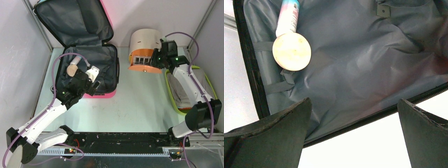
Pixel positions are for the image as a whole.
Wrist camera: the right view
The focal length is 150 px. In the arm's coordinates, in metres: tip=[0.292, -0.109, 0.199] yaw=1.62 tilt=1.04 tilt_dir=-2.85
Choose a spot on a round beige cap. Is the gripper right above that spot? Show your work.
Round beige cap: at (291, 52)
Where the gripper would land: (376, 101)
Offset right in the picture ≈ -0.208 m
Offset up in the picture ≈ 0.114 m
Picture right, in the arm's axes = (cos(yaw), sin(yaw)) = (cos(1.62), sin(1.62)) = (-0.049, 0.999)
Picture up, in the arm's axes = (-sin(yaw), cos(yaw)) = (-0.999, -0.049)
Move = offset right * picture right + offset up * picture up = -0.208 * (-0.049, 0.999) + 0.114 * (-0.999, -0.049) = (-0.104, -0.213) m
New position = tip + move = (0.292, -0.109) + (-0.104, -0.213) = (0.188, -0.322) m
Length of the move = sqrt((-0.104)^2 + (-0.213)^2) = 0.237 m
Lined up (within 0.02 m)? 0.237 >= 0.02, so no
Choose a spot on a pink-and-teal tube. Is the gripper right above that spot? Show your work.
Pink-and-teal tube: at (288, 17)
Where the gripper would land: (376, 101)
Offset right in the picture ≈ -0.229 m
Offset up in the picture ≈ 0.209 m
Picture right, in the arm's axes = (cos(yaw), sin(yaw)) = (cos(1.62), sin(1.62)) = (-0.049, 0.999)
Picture up, in the arm's axes = (-sin(yaw), cos(yaw)) = (-0.999, -0.049)
Move = offset right * picture right + offset up * picture up = -0.229 * (-0.049, 0.999) + 0.209 * (-0.999, -0.049) = (-0.198, -0.239) m
New position = tip + move = (0.292, -0.109) + (-0.198, -0.239) = (0.094, -0.348) m
Length of the move = sqrt((-0.198)^2 + (-0.239)^2) = 0.310 m
Lined up (within 0.02 m)? 0.310 >= 0.02, so no
